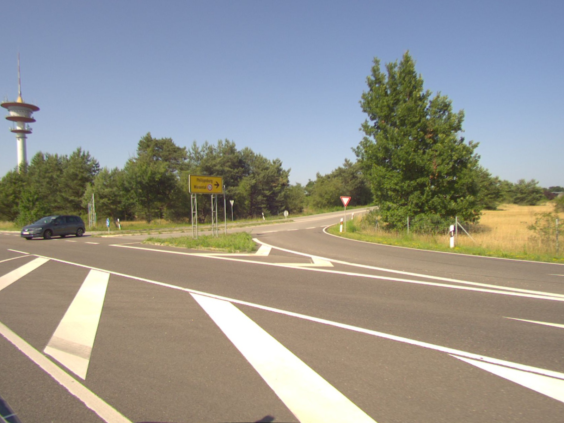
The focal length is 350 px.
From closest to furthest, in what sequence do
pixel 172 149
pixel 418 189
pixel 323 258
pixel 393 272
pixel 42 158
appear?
1. pixel 393 272
2. pixel 323 258
3. pixel 418 189
4. pixel 42 158
5. pixel 172 149

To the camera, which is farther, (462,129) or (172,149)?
(172,149)

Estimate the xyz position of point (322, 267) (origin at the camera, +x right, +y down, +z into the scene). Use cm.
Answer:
(112, 152, 995)

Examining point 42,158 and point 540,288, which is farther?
point 42,158

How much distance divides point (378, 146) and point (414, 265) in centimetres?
1341

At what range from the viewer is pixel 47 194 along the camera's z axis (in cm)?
5186

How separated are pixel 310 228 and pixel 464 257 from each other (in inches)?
775

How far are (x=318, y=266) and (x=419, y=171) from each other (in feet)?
42.5

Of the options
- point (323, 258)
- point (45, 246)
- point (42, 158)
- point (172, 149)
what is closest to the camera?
point (323, 258)

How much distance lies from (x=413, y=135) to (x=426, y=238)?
20.3 feet

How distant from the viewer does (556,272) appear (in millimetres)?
9136

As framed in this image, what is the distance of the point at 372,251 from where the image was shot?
1393 centimetres

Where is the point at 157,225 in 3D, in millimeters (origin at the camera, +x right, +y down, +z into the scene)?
(-13601, 1474, 37394)

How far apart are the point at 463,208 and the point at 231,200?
106 ft

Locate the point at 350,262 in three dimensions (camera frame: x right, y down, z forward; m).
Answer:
(2.10, 1.51, 10.96)

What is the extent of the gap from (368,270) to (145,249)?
33.1 feet

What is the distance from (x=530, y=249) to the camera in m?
13.8

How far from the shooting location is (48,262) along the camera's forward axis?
11.1m

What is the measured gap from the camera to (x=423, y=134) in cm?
2007

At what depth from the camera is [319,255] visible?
12624 millimetres

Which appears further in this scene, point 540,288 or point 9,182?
point 9,182

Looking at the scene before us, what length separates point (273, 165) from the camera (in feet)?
238

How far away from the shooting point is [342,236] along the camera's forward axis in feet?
74.9
